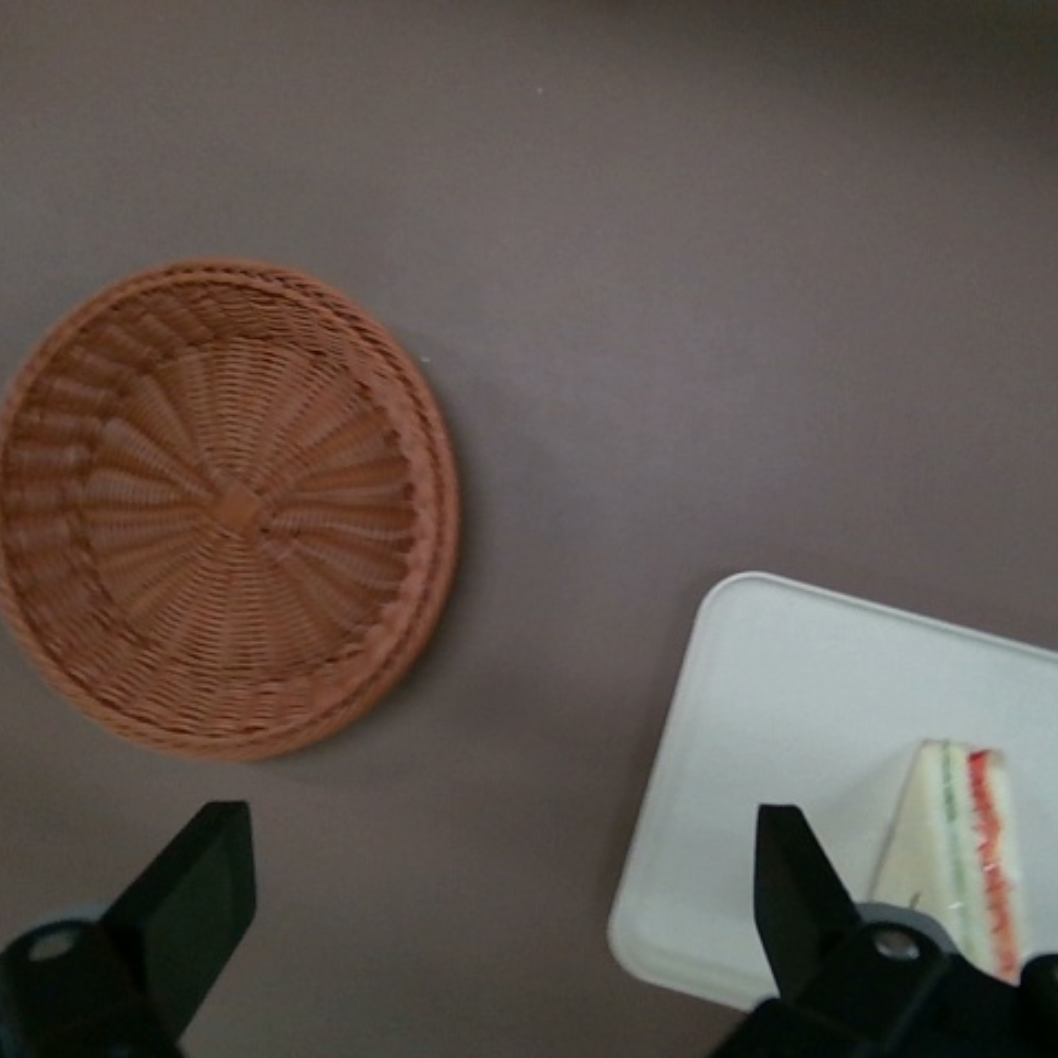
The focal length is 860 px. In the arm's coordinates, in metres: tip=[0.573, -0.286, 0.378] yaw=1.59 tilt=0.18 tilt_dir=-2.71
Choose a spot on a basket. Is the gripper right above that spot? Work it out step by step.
Basket: pixel (223, 508)
Spot straight below the gripper: (597, 625)
Offset right in the picture ≈ -0.234 m
Offset up in the picture ≈ 0.075 m
Picture right, in the arm's axes = (cos(yaw), sin(yaw)) = (cos(1.59), sin(1.59)) = (-0.019, 1.000)
Picture up, in the arm's axes = (-sin(yaw), cos(yaw)) = (-1.000, -0.019)
Move = offset right × picture right + offset up × picture up = -0.234 × (-0.019, 1.000) + 0.075 × (-1.000, -0.019) = (-0.071, -0.235) m
Goal = tip + move = (0.573, -0.286) + (-0.071, -0.235) = (0.502, -0.521) m
Distance to move = √((-0.071)² + (-0.235)²) = 0.245 m
Lined up (within 0.02 m)? 0.245 ≥ 0.02, so no
